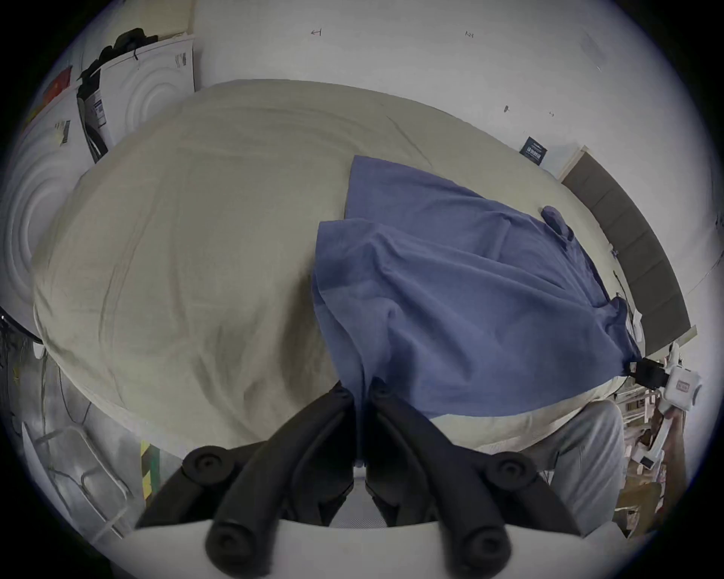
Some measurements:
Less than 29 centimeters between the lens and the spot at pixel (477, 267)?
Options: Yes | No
Yes
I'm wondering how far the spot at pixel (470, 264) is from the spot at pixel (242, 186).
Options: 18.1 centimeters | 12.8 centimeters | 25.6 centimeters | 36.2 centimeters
25.6 centimeters
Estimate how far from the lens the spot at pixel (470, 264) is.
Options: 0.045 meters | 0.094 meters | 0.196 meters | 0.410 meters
0.196 meters
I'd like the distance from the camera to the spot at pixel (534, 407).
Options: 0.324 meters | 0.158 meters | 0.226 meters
0.158 meters
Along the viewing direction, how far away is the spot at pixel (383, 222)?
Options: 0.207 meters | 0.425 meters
0.207 meters
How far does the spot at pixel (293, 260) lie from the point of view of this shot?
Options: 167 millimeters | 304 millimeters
167 millimeters
